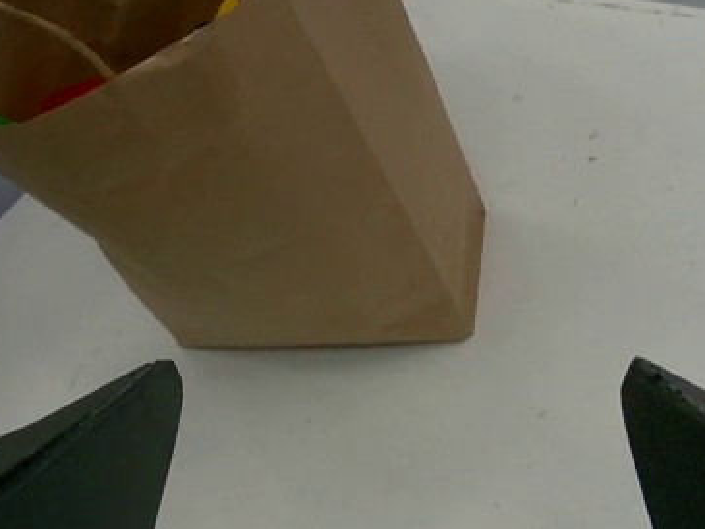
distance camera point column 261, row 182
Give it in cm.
41.8 cm from the camera.
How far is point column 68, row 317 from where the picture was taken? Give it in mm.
About 721 mm from the camera.
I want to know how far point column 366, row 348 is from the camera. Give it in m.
0.574 m from the camera.
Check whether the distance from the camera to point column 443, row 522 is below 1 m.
yes
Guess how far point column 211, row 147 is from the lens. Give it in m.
About 0.392 m.
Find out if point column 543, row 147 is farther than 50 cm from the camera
yes
